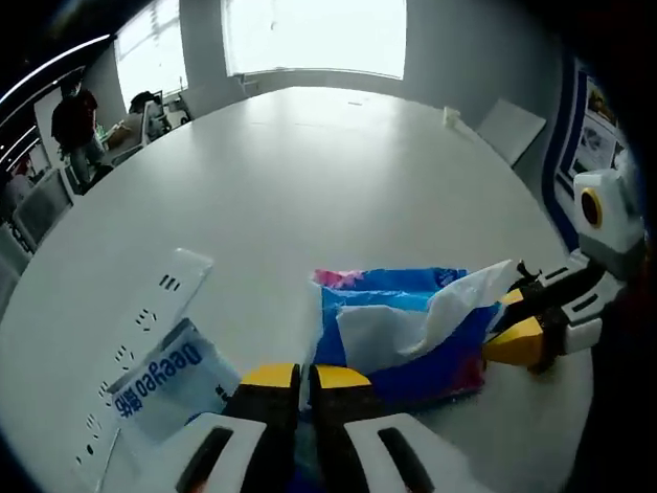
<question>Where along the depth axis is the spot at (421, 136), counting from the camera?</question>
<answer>about 45.0 centimeters</answer>
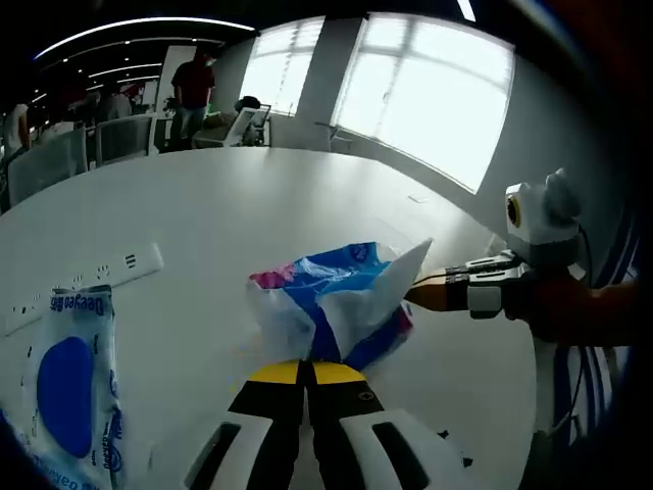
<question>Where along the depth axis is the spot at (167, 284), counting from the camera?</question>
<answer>about 19.7 centimeters</answer>
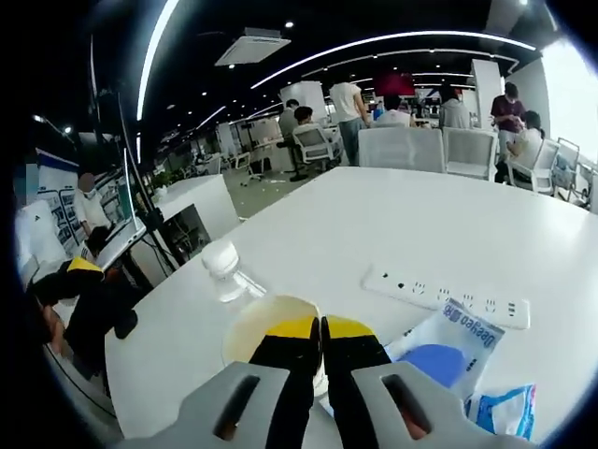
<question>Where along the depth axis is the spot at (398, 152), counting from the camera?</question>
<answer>about 88.8 centimeters</answer>
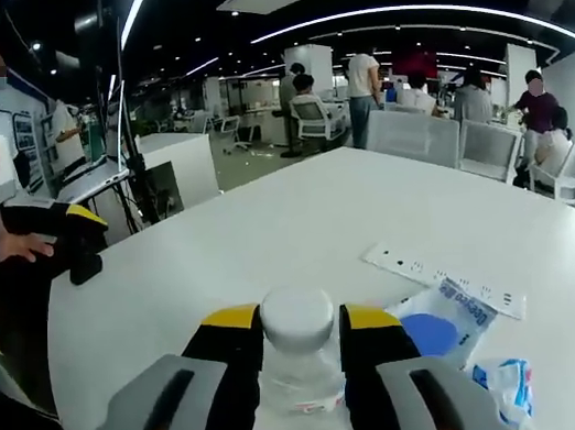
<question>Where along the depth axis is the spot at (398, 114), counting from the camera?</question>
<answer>about 93.7 centimeters</answer>
